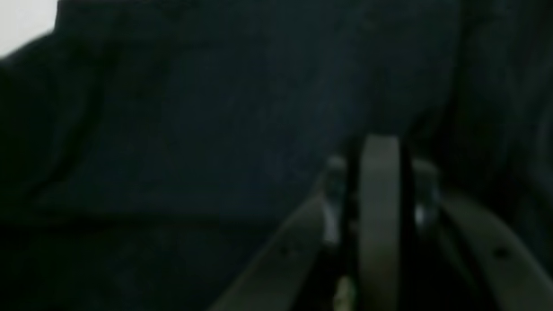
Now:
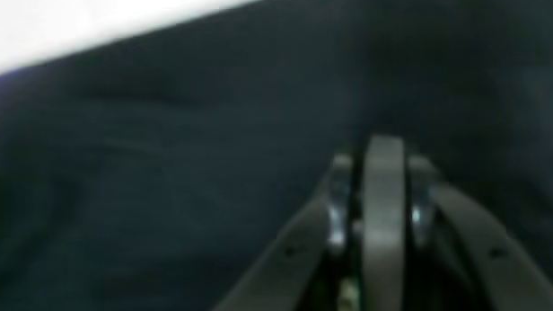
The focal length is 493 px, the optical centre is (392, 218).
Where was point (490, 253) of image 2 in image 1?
on the gripper
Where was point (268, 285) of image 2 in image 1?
on the gripper
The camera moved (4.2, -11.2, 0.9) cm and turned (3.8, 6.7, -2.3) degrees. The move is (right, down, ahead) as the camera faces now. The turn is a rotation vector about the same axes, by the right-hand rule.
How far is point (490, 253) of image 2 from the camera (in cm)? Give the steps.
Match in image 1: it moves with the camera, so can't triangulate
Estimated depth ≈ 8.5 cm
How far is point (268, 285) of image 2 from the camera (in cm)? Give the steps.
Match in image 1: it moves with the camera, so can't triangulate
Estimated depth ≈ 7.9 cm
